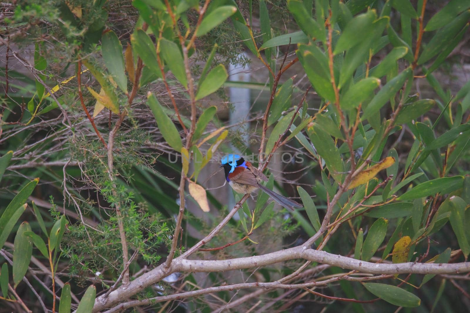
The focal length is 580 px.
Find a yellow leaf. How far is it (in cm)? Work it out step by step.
Pixel: (371, 172)
Edge pixels: (347, 187), (394, 157)
Apparent span = √((394 - 347)² + (187 - 157)²) = 56 px
Real span ≈ 7.3 cm
Depth = focal length · real span / apparent span = 580 · 7.3 / 56 = 75.6 cm
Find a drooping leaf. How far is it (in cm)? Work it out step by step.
Pixel: (21, 253)
Edge pixels: (15, 287), (25, 221)
Apparent span = √((25 - 15)² + (287 - 221)²) = 67 px
Real span ≈ 9.2 cm
Depth = focal length · real span / apparent span = 580 · 9.2 / 67 = 79.6 cm
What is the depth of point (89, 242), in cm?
86.2
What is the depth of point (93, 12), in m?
0.773
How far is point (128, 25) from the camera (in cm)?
99.7
